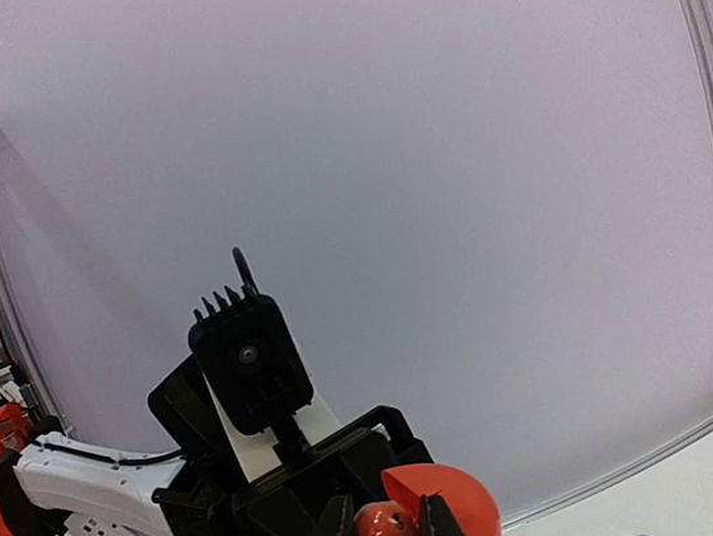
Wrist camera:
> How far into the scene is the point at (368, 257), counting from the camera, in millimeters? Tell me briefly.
The depth is 501 mm.
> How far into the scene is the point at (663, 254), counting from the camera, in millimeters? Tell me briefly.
The depth is 523 mm.
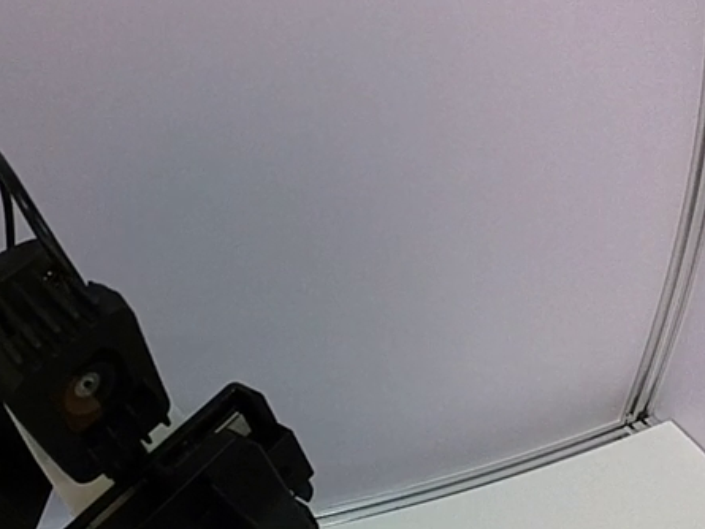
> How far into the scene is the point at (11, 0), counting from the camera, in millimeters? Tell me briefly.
The depth is 324 mm.
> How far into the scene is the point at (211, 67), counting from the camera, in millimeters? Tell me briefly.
The depth is 400 mm.
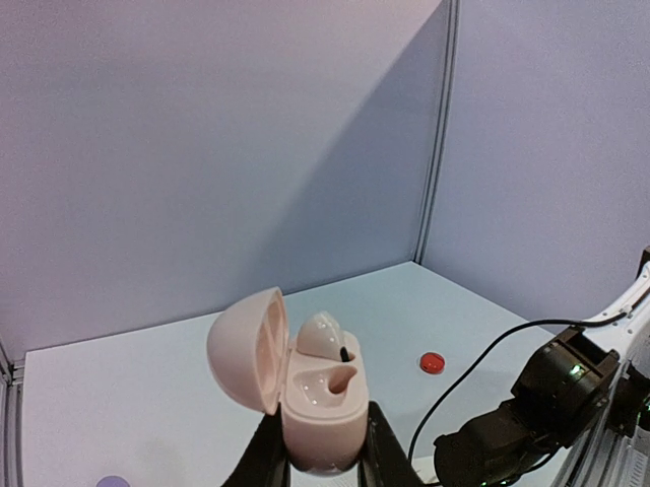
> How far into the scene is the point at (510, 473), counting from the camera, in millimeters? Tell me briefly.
The depth is 219 mm.
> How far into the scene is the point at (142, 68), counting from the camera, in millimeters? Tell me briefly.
The depth is 479 mm.
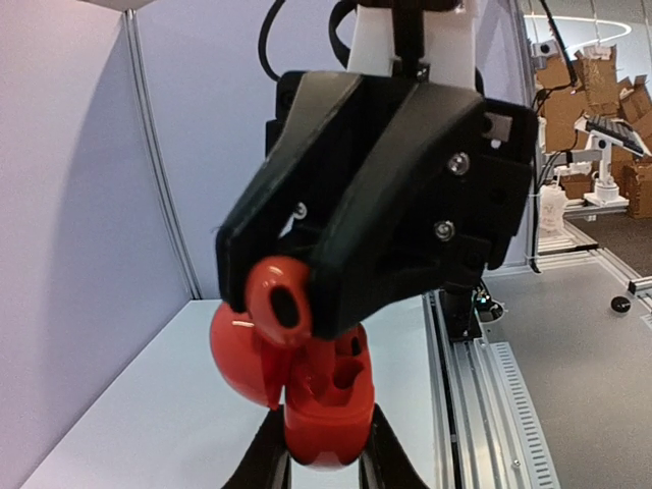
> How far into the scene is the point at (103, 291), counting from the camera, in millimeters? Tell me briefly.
The depth is 708 mm.
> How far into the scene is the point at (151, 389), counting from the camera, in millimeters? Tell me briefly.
The depth is 638 mm.
